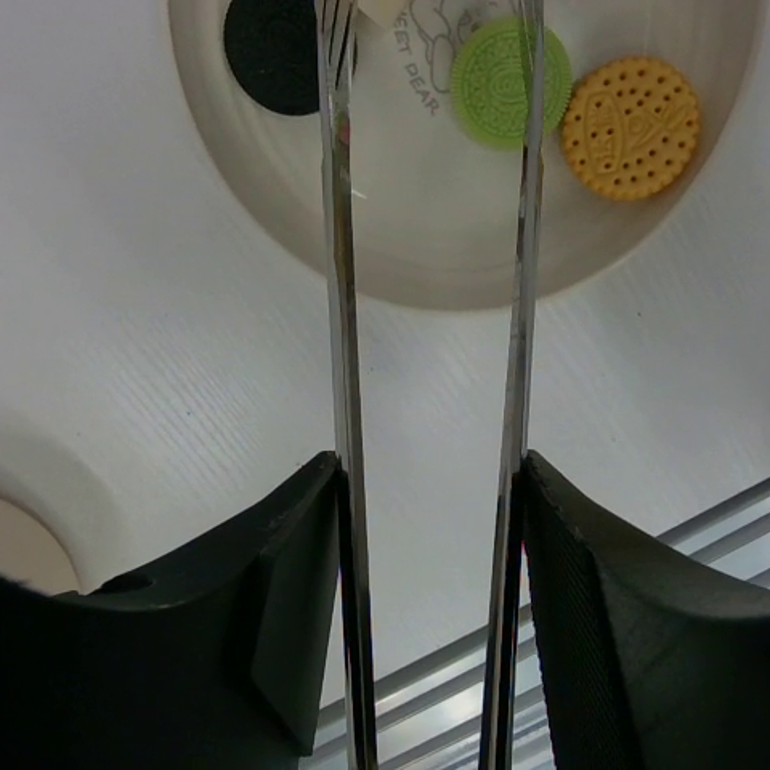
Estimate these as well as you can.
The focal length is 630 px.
The orange swirl cookie at <631, 127> has a width of 4.7 cm.
The camera depth at the orange swirl cookie at <631, 127> is 22.0 cm.
